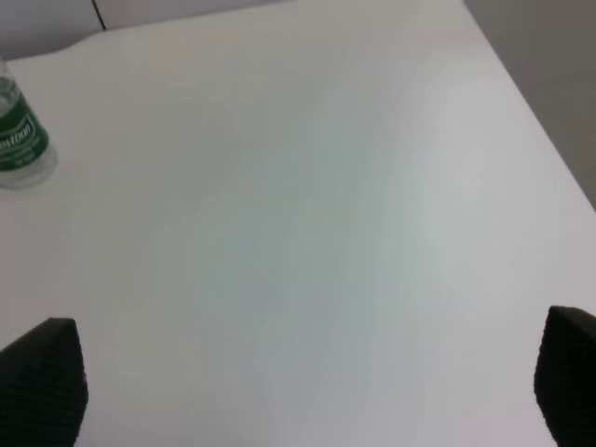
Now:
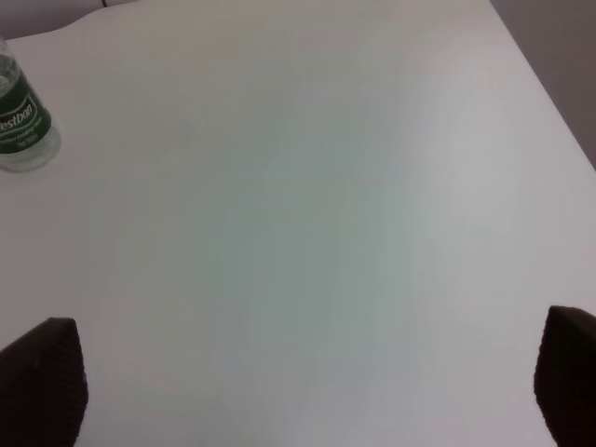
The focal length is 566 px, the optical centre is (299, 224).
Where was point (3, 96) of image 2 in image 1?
[2, 116]
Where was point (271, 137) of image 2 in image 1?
[264, 157]
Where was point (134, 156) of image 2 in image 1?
[129, 175]
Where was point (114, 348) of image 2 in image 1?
[105, 363]
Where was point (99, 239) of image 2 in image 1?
[93, 256]
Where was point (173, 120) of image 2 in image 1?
[168, 140]
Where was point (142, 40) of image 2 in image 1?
[139, 63]
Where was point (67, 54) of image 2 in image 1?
[66, 75]
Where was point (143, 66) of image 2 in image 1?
[140, 88]
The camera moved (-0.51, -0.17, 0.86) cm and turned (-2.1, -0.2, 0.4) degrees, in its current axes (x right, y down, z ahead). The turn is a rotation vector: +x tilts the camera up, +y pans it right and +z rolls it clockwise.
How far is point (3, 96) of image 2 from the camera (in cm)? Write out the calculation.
Match in image 1: (2, 116)
Lens distortion: small
Corrected for the turn = (2, 116) rotated by (2.1, 0.2, -0.4) degrees = (1, 97)
Disparity in x = 1 - 3 = -2 px, too small to triangulate
Estimated depth: about 36.0 cm
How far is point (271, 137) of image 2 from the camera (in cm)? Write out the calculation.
Match in image 1: (264, 157)
Lens distortion: small
Corrected for the turn = (264, 157) rotated by (2.1, 0.2, -0.4) degrees = (265, 136)
Disparity in x = 265 - 271 = -6 px, too small to triangulate
Estimated depth: about 44.8 cm
